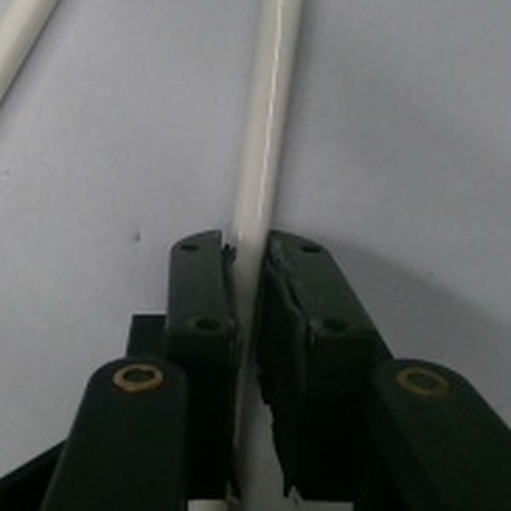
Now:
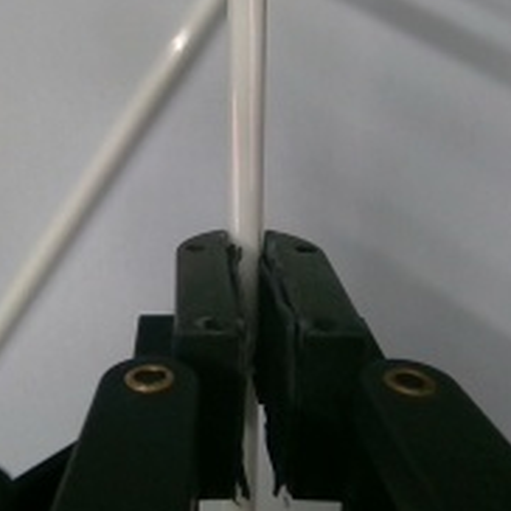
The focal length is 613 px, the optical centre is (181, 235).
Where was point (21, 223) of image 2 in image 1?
out of view
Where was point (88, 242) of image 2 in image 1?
out of view
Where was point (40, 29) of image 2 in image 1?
out of view
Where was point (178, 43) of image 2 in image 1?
out of view
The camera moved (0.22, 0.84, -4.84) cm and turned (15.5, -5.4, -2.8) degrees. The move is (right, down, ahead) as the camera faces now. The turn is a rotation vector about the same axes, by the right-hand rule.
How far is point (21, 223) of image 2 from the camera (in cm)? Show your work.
Same point in image 1: out of view, so can't triangulate
Depth ≈ 17.4 cm
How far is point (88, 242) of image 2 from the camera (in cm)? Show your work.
Same point in image 1: out of view, so can't triangulate
Depth ≈ 16.8 cm
